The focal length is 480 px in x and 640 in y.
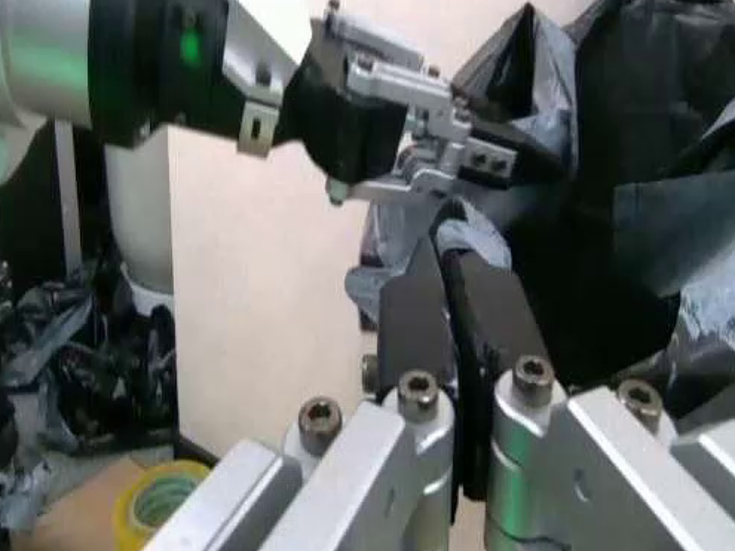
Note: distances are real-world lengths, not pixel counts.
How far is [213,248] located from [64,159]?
1.739ft

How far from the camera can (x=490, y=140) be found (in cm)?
20.4

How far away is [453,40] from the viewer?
464 millimetres

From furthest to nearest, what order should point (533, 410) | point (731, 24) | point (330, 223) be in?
point (330, 223) → point (731, 24) → point (533, 410)

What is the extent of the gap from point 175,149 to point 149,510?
0.370 meters

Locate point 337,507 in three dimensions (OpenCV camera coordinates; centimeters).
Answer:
(-0.4, 2.2, 6.2)

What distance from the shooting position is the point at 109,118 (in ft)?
0.556

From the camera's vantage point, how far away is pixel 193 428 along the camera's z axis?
794mm

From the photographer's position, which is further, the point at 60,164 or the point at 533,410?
the point at 60,164

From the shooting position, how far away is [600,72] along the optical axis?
1.163 ft

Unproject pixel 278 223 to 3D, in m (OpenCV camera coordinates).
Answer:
(-0.114, -0.051, 0.625)

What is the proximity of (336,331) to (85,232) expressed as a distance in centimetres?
78.0

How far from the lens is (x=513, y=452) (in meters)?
0.085

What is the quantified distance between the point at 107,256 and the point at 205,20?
1102 millimetres

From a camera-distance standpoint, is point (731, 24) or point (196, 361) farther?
point (196, 361)

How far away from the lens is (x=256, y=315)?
0.673 m

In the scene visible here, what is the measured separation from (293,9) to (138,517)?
1.958 ft

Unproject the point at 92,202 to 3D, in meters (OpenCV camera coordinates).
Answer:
(-0.623, -0.125, 1.115)

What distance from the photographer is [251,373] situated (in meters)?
0.698

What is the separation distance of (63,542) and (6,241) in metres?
0.572

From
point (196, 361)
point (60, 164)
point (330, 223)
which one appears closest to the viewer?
point (330, 223)

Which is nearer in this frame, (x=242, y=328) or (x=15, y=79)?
(x=15, y=79)

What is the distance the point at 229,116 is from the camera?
0.178m
